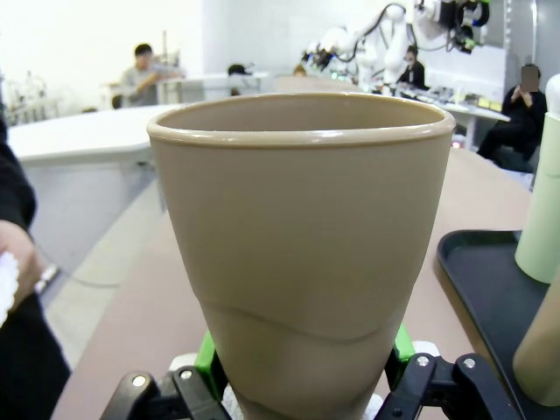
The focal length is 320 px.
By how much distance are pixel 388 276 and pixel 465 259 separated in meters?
0.270

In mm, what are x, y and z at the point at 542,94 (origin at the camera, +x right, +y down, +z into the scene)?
(2309, -1050, 1951)

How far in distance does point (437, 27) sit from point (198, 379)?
73.0cm

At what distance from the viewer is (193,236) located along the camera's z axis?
0.069 meters

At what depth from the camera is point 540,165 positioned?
23.2 centimetres

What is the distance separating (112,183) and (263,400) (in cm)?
285.2

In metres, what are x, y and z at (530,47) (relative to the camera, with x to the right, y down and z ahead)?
(2.890, -1.921, 2.449)

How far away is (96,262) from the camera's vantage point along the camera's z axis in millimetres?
1555

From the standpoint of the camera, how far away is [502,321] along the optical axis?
0.680ft

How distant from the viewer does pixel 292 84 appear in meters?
1.989

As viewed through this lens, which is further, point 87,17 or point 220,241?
point 87,17

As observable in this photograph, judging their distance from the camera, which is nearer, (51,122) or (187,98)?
(51,122)

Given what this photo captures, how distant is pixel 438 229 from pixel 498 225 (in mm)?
100

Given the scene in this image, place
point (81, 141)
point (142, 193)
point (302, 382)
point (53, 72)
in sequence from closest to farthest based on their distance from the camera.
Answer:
point (302, 382), point (81, 141), point (142, 193), point (53, 72)

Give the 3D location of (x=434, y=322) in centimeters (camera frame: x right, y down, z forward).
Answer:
(12.0, 8.4, 21.9)

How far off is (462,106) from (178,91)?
268.5cm

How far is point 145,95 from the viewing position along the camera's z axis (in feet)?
9.142

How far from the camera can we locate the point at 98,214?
6.616 ft

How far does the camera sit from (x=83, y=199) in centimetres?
218.0

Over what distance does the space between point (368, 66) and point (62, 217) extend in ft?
8.537

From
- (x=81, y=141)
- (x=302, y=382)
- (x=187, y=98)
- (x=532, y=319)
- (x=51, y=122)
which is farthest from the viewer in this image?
(x=187, y=98)

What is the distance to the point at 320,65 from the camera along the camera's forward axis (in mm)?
1936

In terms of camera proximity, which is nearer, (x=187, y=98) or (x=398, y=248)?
(x=398, y=248)
